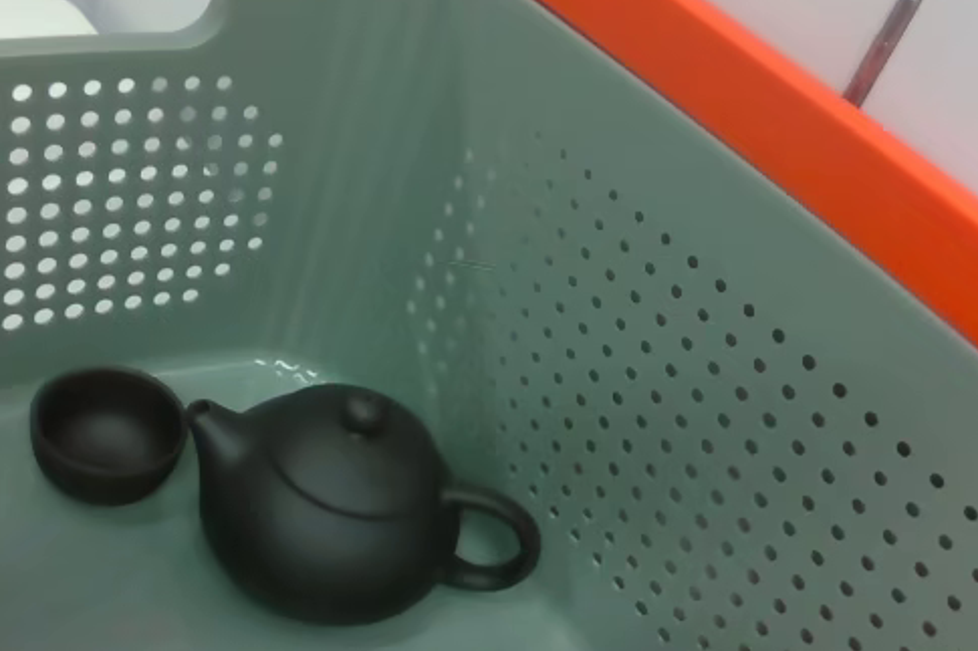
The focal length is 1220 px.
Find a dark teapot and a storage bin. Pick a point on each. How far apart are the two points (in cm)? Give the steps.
Dark teapot: pixel (333, 502), depth: about 36.0 cm
Storage bin: pixel (624, 254), depth: about 34.0 cm
Gap in the image plane: about 10.8 cm
Depth gap = 36.0 - 34.0 = 2.0 cm
Total distance = sqrt(gap in the image plane^2 + depth gap^2) = sqrt(10.8^2 + 2.0^2) = 11.0 cm
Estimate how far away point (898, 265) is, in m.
0.284
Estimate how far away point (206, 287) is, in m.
0.417
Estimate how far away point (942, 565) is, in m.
0.293
